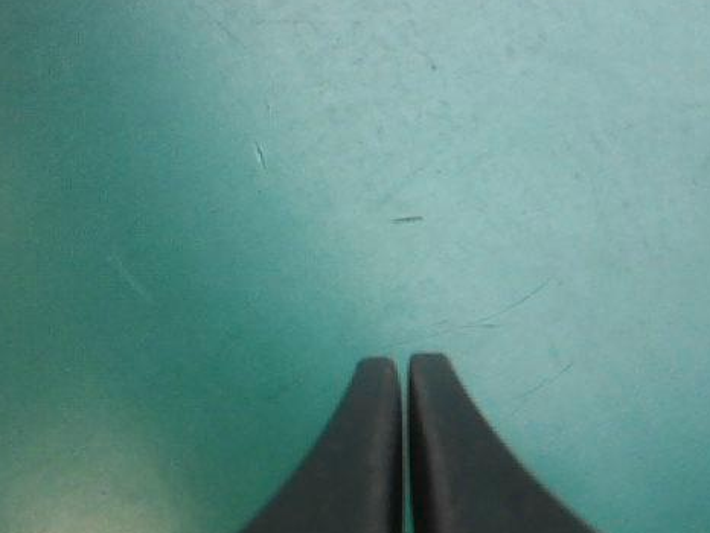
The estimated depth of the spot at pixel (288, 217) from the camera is 9.0in.
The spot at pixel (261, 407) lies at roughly 8.6in from the camera.
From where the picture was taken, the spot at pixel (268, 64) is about 9.3in away.
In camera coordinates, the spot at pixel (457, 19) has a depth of 9.3in.
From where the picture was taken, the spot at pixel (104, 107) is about 9.3in away.
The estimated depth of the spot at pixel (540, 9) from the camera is 9.2in.
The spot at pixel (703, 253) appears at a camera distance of 8.7in.
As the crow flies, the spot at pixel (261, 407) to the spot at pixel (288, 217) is 2.2in.
